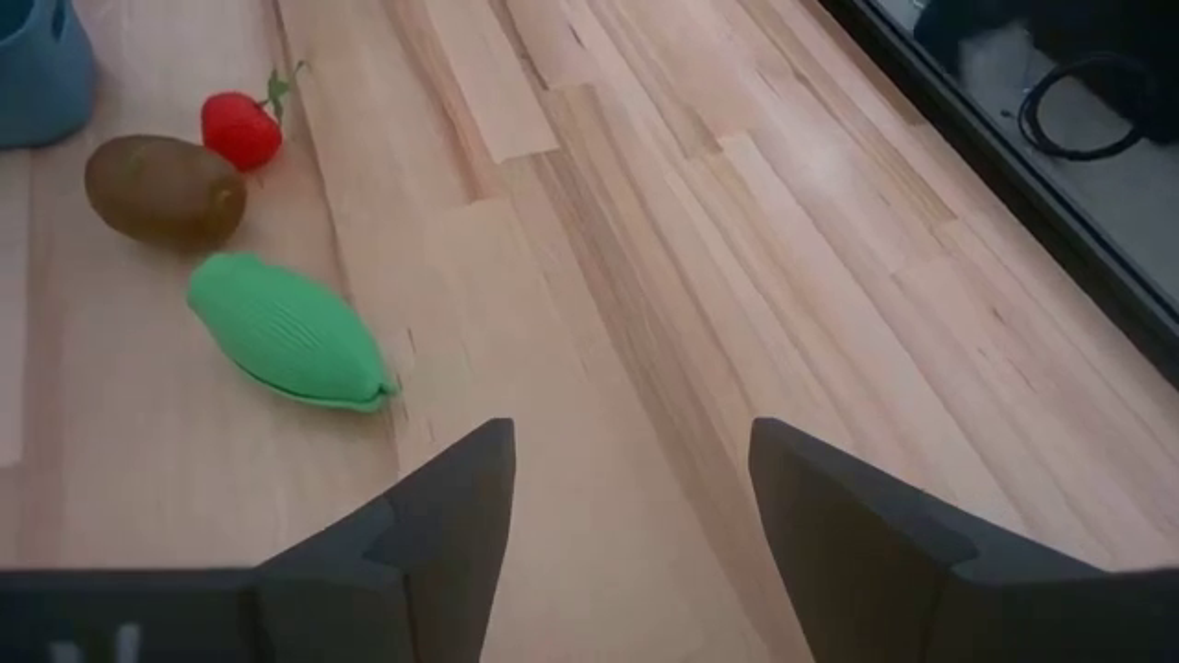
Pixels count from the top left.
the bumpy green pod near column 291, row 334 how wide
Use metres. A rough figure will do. About 0.05 m across.
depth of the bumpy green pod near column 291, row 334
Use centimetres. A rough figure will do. Roughly 24 cm.
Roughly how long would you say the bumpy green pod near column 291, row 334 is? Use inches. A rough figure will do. About 4 in.
